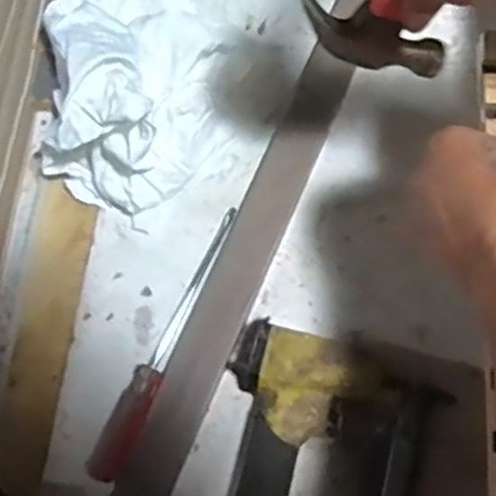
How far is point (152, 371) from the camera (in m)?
0.52
